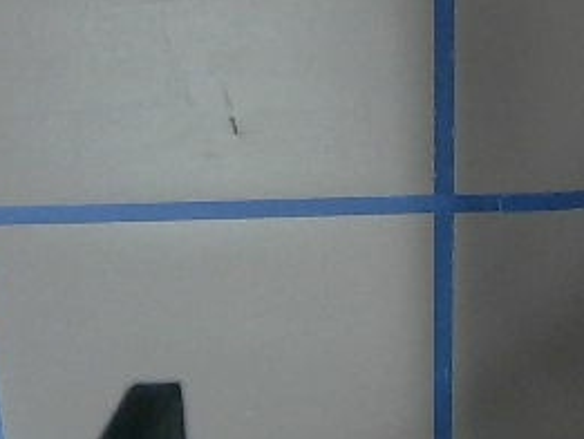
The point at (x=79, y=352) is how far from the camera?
about 22.0 in

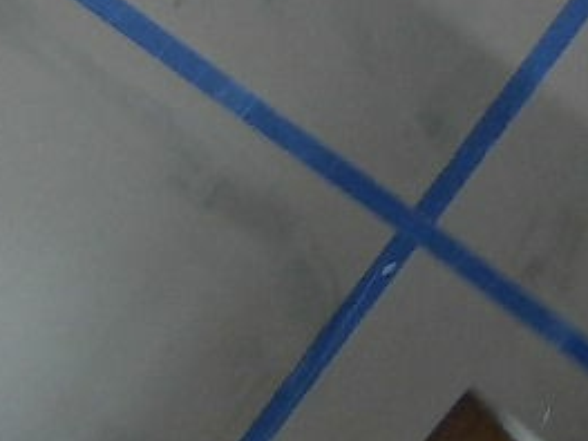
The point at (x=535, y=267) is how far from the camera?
about 15.9 in

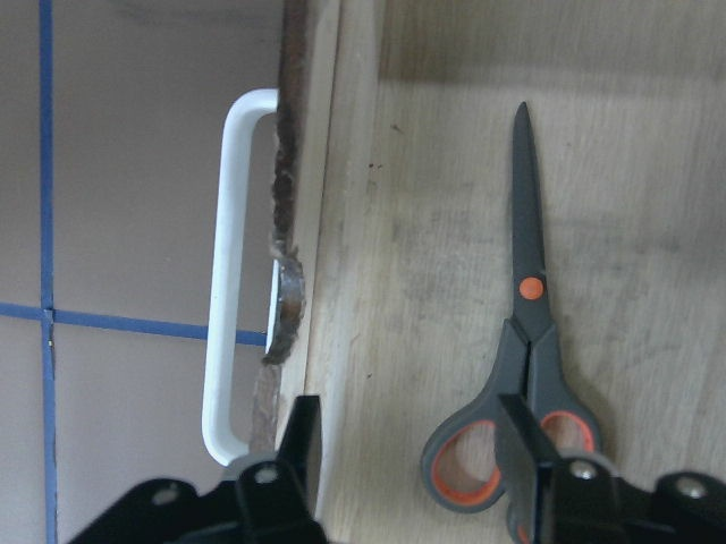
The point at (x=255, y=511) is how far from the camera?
about 3.9 in

